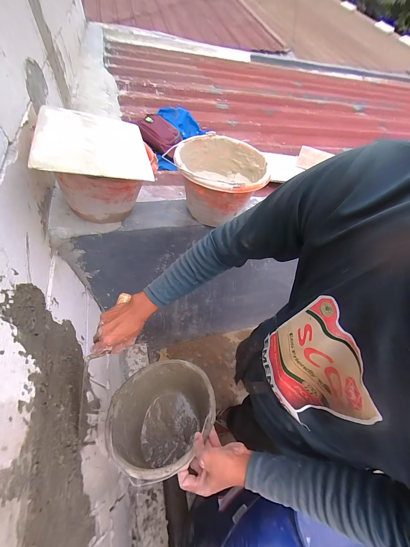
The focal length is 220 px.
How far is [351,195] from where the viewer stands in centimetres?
22.6

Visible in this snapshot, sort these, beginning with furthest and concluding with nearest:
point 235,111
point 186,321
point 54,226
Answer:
point 235,111 > point 186,321 > point 54,226

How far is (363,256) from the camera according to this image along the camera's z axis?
21.3cm

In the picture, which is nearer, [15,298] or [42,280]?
[15,298]

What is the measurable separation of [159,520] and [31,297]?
988 mm

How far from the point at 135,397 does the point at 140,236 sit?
1.416ft

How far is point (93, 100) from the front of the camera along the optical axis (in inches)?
39.79

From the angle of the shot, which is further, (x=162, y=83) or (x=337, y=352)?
(x=162, y=83)

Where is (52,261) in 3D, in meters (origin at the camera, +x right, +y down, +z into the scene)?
(-0.351, -0.027, 0.518)

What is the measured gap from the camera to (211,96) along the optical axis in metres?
1.432

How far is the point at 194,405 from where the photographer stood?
625 mm

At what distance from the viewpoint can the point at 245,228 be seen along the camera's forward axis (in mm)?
372

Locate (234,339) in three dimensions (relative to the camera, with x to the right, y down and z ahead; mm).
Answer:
(191, 431, 1470)

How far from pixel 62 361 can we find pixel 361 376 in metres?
0.515

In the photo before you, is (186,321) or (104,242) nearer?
(104,242)

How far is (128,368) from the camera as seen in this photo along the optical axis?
108.9 centimetres

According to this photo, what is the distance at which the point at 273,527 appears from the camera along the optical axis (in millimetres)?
424

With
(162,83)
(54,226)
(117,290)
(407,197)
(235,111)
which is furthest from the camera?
(162,83)

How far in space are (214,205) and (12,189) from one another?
400 millimetres

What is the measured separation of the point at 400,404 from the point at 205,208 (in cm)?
50.7

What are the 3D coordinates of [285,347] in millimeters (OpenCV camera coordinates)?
(120, 110, 334)

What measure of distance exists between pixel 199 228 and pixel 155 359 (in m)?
0.999

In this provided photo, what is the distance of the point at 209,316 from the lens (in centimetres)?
118.6
